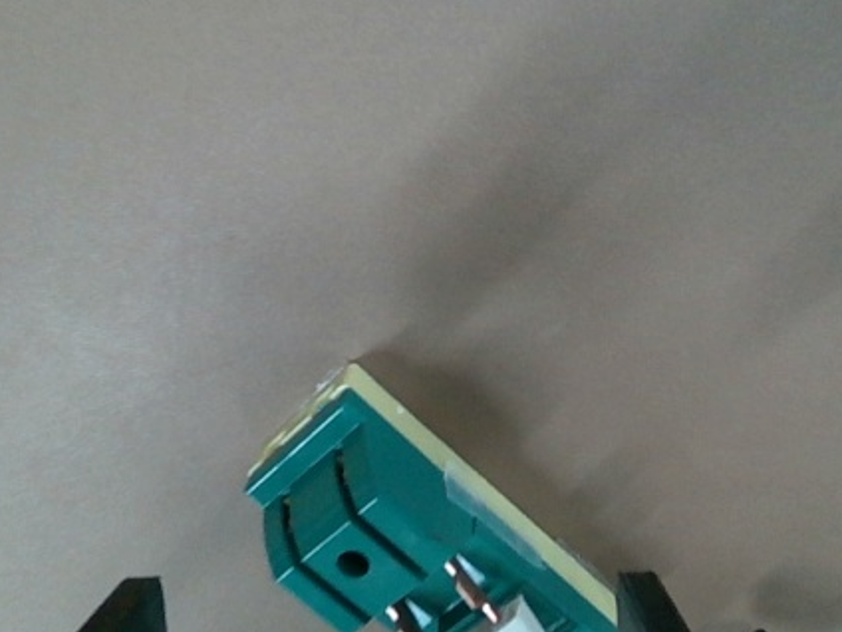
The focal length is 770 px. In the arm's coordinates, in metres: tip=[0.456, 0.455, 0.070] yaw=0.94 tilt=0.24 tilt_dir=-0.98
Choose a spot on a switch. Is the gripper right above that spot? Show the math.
Switch: at (400, 545)
Spot straight below the gripper: (414, 482)
Error right in the picture ≈ -0.003 m
Error up in the picture ≈ -0.012 m
Picture right, in the arm's axes = (cos(yaw), sin(yaw)) = (cos(0.94), sin(0.94)) = (0.590, 0.808)
Picture up, in the arm's axes = (-sin(yaw), cos(yaw)) = (-0.808, 0.590)
Move = error right · picture right + error up · picture up = -0.003 · (0.590, 0.808) + (-0.012) · (-0.808, 0.590) = (0.008, -0.010) m
Goal = tip + move = (0.456, 0.455) + (0.008, -0.010) = (0.464, 0.445) m
Length of the move = √(0.008² + (-0.010)²) = 0.013 m
Lined up (within 0.02 m)? 0.013 < 0.02, so yes
